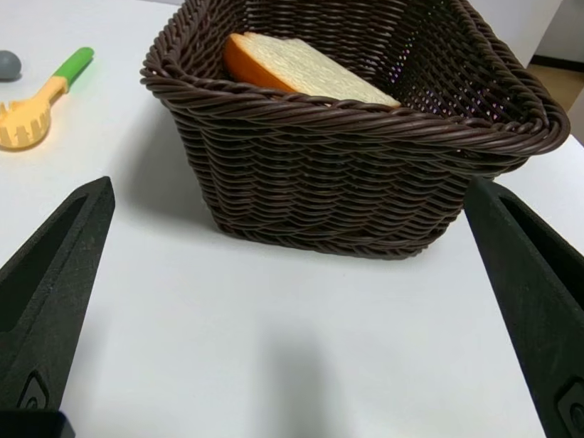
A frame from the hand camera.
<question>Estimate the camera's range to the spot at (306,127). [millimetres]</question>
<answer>204</answer>
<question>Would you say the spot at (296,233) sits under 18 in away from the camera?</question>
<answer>Yes.</answer>
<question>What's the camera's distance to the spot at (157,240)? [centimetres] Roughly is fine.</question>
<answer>27</answer>
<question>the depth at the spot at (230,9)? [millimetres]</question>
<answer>367</answer>
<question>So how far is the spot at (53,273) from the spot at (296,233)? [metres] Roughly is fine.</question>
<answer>0.20</answer>
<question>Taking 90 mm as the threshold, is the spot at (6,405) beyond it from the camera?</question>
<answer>No.</answer>
